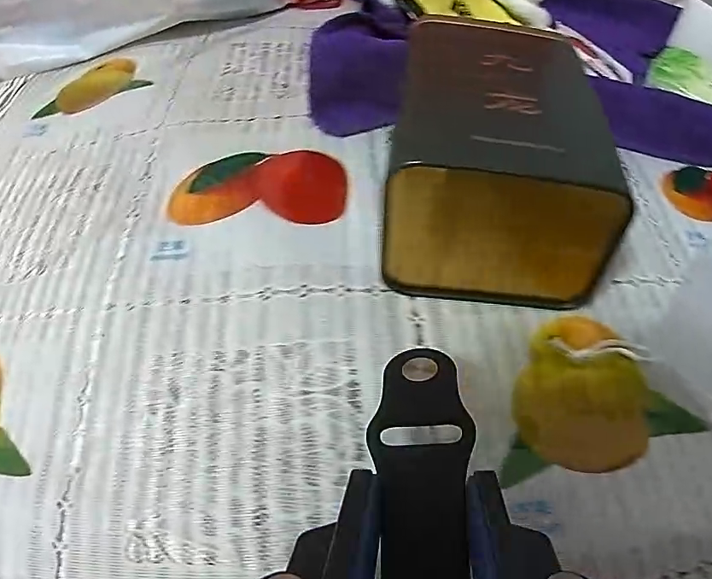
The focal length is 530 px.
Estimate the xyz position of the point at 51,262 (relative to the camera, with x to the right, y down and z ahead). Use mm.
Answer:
(-139, -16, 211)

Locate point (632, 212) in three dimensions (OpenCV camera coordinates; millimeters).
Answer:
(86, -27, 149)

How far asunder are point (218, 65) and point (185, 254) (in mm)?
167

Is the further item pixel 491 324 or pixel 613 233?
pixel 491 324

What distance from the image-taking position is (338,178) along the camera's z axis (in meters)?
0.24

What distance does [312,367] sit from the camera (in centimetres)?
17.6

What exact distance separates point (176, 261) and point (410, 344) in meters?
0.10

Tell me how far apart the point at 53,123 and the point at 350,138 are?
0.641 ft

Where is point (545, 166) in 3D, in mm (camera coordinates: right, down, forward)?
(55, -38, 147)

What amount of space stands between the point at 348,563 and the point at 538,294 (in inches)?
5.21

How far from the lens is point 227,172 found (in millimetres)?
241

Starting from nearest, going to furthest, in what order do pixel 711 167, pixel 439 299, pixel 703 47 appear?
1. pixel 439 299
2. pixel 711 167
3. pixel 703 47

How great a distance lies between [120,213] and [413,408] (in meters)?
0.17

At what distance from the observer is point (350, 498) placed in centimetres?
10.5

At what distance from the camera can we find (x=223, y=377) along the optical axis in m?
0.17

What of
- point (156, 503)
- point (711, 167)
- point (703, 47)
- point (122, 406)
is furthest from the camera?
point (703, 47)

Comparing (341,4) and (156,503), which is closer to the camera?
(156,503)

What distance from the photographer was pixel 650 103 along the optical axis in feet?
0.78

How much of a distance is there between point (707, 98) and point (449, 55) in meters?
0.19

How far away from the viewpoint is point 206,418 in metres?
0.16

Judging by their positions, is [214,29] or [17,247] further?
[214,29]

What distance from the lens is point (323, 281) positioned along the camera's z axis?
0.20 meters

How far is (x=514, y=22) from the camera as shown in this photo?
0.28m
